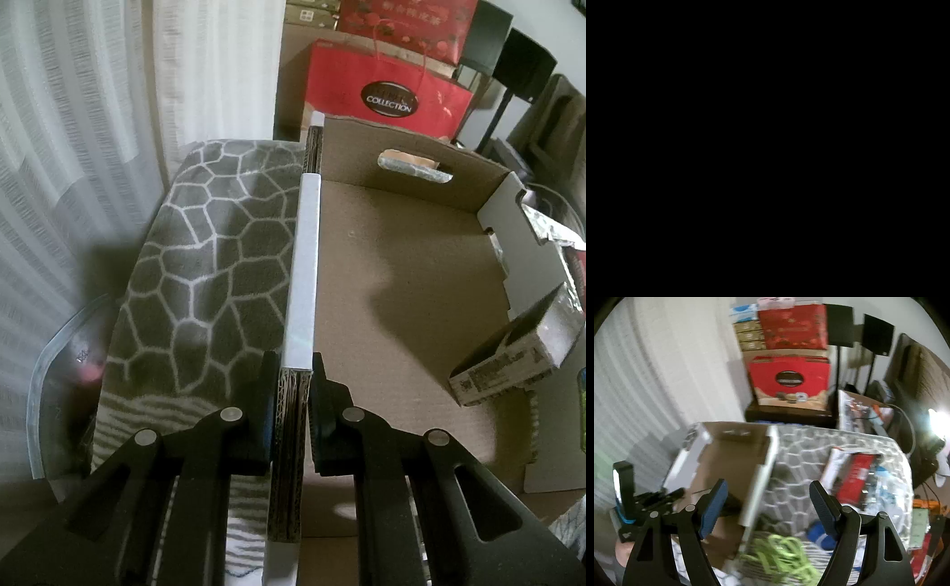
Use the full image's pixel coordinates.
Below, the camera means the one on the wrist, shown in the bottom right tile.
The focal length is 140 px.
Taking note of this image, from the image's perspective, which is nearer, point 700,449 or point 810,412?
point 700,449

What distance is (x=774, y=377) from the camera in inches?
20.47

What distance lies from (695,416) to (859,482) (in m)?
0.471

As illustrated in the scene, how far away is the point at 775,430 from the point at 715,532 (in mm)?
220

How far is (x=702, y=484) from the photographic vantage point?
0.261 meters

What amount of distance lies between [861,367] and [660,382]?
3.619 feet

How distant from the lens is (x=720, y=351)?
37.1 centimetres

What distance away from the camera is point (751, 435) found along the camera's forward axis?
11.15 inches

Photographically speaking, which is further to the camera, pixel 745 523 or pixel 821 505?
pixel 745 523

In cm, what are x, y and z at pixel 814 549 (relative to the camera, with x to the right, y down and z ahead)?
(7.3, 16.7, 16.4)

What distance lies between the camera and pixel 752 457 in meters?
0.282

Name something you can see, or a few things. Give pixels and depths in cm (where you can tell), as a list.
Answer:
- green cord [778, 553]
- red packet [854, 477]: 18.5 cm

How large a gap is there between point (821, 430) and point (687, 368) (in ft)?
1.379

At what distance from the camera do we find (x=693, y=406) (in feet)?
1.262

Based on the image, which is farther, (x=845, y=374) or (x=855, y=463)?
(x=845, y=374)

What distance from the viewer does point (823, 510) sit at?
78 mm

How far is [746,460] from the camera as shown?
28.0 cm

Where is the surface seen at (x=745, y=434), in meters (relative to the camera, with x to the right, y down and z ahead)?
(-0.049, -0.022, 0.284)
